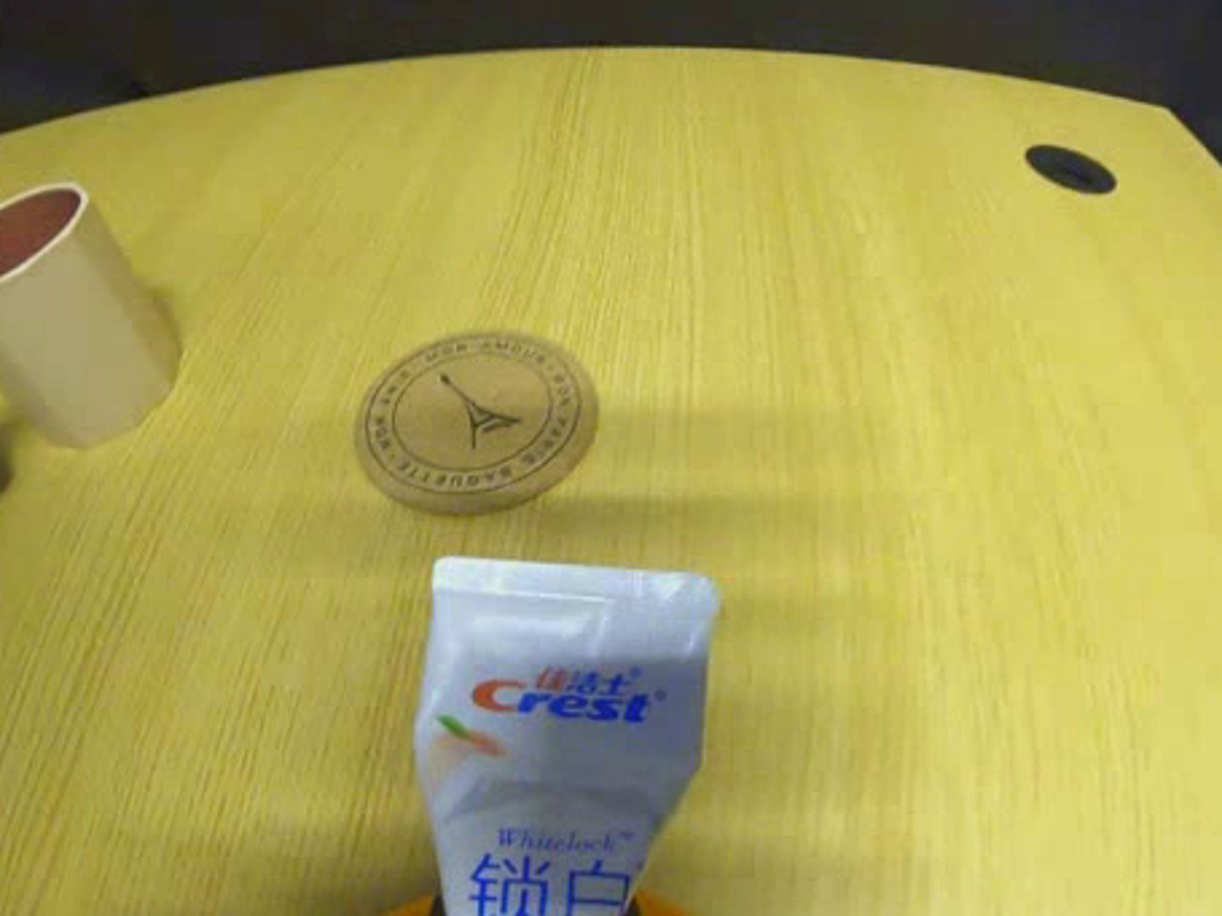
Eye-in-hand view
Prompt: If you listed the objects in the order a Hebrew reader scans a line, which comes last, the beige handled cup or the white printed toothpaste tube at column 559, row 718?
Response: the beige handled cup

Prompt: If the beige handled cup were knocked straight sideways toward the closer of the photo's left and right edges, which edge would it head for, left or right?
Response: left

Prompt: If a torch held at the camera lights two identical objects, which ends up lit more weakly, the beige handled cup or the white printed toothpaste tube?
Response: the beige handled cup

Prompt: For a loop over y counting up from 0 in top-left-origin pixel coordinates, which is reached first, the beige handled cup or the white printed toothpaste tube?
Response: the beige handled cup

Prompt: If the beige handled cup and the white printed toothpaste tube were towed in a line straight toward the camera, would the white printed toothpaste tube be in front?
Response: yes

